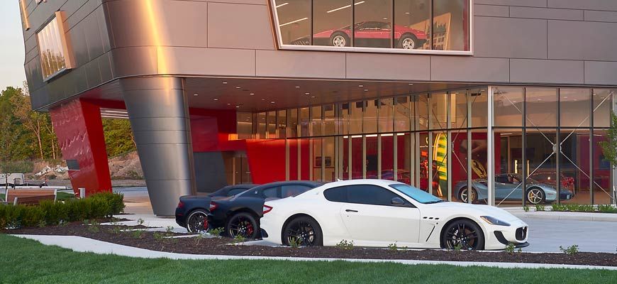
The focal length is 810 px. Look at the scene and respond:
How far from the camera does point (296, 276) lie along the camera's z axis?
10625 mm

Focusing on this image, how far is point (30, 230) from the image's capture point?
1959 cm

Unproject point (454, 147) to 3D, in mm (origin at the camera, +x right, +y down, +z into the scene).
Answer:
(5447, 198, 30047)

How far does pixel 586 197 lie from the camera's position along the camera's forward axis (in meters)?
29.6

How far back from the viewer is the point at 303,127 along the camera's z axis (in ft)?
134

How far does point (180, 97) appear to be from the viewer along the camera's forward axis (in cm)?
2600

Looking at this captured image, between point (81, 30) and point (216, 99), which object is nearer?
point (81, 30)

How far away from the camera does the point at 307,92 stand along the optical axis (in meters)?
32.2

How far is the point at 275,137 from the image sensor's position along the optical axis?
144 feet

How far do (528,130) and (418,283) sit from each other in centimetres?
2036

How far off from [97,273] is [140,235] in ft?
17.9

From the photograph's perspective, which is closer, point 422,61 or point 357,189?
point 357,189

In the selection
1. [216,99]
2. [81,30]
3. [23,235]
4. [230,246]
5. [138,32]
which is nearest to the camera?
[230,246]

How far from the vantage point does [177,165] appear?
86.3 feet

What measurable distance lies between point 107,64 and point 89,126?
8444 mm

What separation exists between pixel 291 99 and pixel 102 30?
425 inches

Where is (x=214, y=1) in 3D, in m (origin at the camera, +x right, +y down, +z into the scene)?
(-2.97, -4.45, 25.56)

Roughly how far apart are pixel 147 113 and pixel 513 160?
42.5 ft

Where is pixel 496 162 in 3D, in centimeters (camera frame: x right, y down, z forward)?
(676, 75, 2900)

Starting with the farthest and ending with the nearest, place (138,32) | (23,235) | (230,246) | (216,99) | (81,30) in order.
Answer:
(216,99) > (81,30) > (138,32) > (23,235) > (230,246)

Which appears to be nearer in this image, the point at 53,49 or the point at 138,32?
the point at 138,32

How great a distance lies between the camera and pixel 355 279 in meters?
10.4

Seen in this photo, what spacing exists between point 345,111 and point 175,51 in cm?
1271
